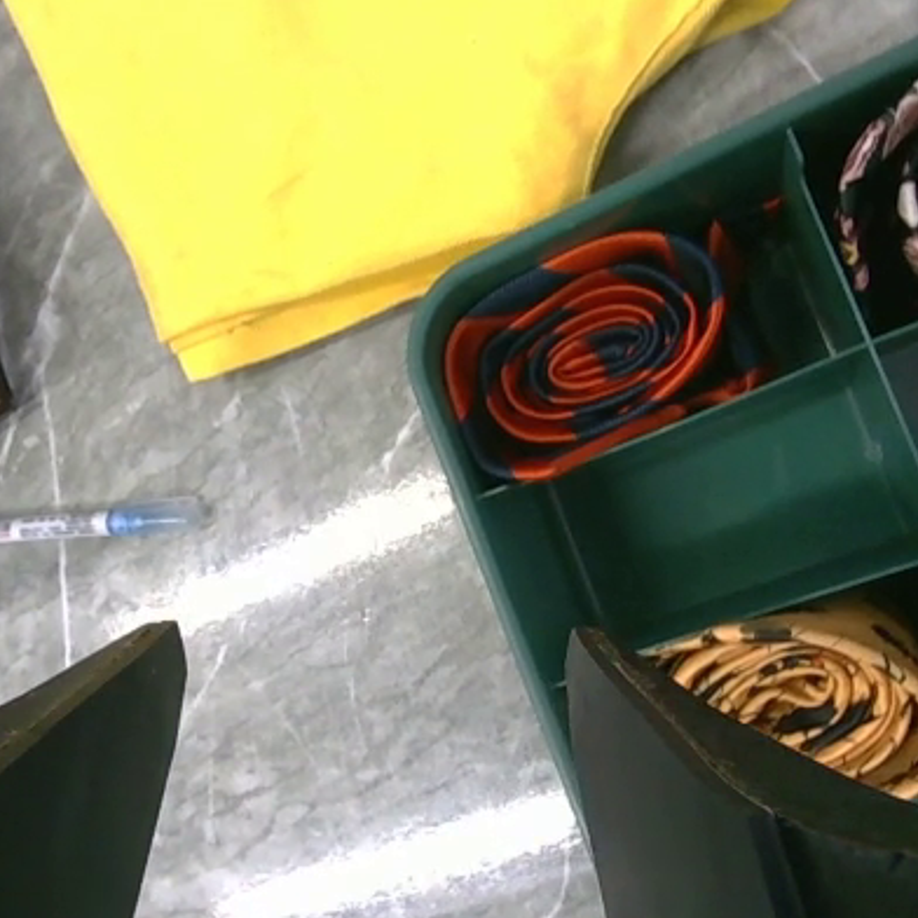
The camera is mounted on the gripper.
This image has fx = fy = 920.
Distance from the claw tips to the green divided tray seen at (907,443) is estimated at one hundred seventy-five millimetres.
